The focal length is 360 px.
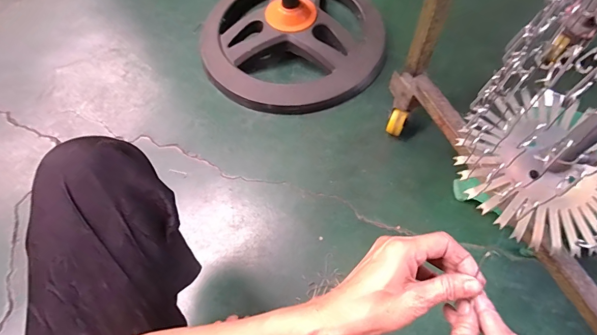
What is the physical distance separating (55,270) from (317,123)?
0.58m

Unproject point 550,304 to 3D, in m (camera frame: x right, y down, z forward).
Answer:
(0.445, 0.242, 0.634)

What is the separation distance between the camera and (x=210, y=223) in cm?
72.7

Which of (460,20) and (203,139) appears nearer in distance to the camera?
(203,139)

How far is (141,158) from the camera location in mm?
423

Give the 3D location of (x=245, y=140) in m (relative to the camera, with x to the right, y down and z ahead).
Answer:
(-0.120, -0.063, 0.831)

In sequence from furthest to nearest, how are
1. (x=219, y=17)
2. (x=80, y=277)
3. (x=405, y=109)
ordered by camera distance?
1. (x=219, y=17)
2. (x=405, y=109)
3. (x=80, y=277)

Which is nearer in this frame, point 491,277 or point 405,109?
point 491,277

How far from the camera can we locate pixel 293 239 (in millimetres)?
713

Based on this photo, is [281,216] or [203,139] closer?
[281,216]

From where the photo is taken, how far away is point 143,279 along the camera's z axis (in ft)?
1.28

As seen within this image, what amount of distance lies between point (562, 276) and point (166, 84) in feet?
2.88

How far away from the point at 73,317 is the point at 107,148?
0.17 metres

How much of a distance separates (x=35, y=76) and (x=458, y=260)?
42.38 inches

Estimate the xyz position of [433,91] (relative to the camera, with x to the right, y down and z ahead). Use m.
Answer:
(0.250, -0.141, 0.658)

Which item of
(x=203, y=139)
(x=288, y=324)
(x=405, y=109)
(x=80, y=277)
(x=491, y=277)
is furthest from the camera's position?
(x=203, y=139)

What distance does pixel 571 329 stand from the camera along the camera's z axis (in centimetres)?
61.5

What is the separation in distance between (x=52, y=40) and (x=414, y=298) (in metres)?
1.12

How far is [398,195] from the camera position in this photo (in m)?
0.73

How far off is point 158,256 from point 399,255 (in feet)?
0.85

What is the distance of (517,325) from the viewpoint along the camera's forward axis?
2.035 feet

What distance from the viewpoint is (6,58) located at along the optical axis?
968mm

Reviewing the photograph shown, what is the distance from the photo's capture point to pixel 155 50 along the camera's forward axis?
969 mm
